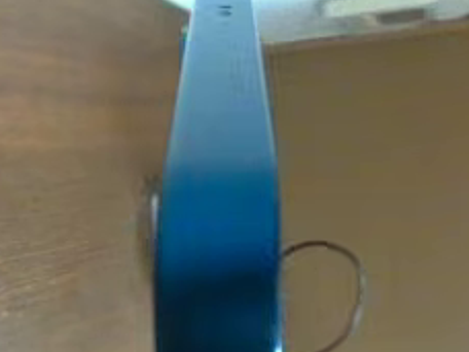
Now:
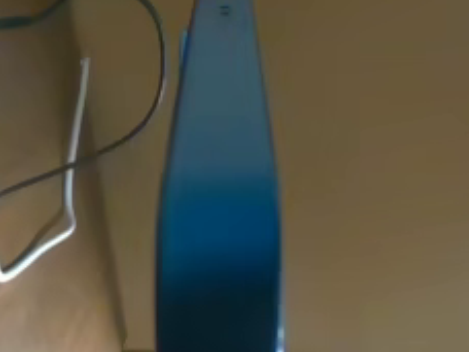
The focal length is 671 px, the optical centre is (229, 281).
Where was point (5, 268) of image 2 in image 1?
out of view
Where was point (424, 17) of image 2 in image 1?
out of view
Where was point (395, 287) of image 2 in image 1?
out of view
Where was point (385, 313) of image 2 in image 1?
out of view
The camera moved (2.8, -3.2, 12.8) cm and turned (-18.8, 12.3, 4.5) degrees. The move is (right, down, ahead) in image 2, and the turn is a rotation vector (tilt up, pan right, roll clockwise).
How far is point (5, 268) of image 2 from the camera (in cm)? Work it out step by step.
Match in image 1: out of view, so can't triangulate
Depth ≈ 62.5 cm
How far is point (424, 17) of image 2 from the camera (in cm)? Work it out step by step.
Match in image 1: out of view, so can't triangulate
Depth ≈ 76.2 cm
